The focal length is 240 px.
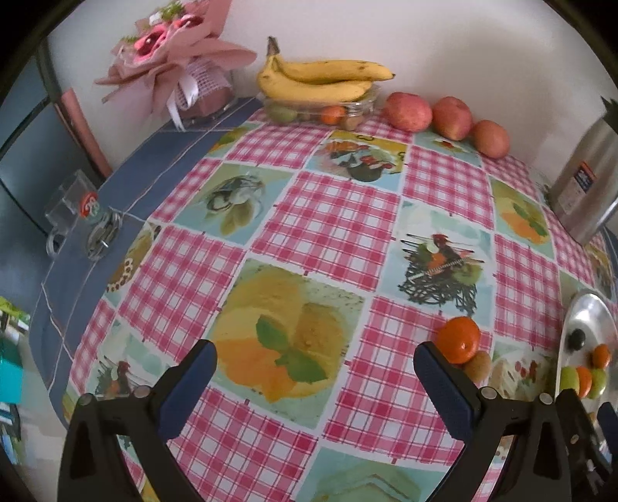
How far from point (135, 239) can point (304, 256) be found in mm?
229

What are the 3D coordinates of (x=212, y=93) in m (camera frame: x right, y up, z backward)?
(-0.203, 0.359, -0.345)

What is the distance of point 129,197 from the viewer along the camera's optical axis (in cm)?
29.0

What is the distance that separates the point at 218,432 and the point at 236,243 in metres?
0.176

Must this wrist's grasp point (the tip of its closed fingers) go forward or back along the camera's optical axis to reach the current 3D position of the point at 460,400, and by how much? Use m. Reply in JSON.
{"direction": "back", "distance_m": 0.069}

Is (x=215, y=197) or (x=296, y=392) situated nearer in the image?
(x=296, y=392)

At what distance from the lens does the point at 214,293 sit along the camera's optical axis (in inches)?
8.05

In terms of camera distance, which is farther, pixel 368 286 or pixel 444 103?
pixel 444 103

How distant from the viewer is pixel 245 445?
14.1 centimetres

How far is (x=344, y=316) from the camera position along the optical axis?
0.620 feet

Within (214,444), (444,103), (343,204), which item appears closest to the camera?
(214,444)

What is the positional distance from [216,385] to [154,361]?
0.071 meters

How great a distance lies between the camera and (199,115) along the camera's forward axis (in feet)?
1.216

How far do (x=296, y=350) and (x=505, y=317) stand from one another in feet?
0.665

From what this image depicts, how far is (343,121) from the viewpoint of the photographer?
0.307m

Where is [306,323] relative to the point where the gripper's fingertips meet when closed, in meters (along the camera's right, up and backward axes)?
(-0.005, -0.007, -0.057)

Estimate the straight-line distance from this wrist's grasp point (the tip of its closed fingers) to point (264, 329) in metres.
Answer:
0.070

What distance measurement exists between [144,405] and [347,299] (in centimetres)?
16.6

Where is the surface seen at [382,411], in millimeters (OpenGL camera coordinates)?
(52, -104, -151)

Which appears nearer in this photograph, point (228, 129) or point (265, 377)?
point (265, 377)

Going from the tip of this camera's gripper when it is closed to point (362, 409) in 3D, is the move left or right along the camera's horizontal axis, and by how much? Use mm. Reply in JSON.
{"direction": "right", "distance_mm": 37}

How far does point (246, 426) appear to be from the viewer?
149 mm

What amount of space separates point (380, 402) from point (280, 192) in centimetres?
23.2

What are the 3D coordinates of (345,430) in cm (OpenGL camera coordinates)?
(2.4, -11.7, -14.6)

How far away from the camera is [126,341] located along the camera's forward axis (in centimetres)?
18.2

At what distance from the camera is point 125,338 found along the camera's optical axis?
0.605 ft

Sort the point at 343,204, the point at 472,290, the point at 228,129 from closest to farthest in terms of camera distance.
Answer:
the point at 472,290
the point at 343,204
the point at 228,129
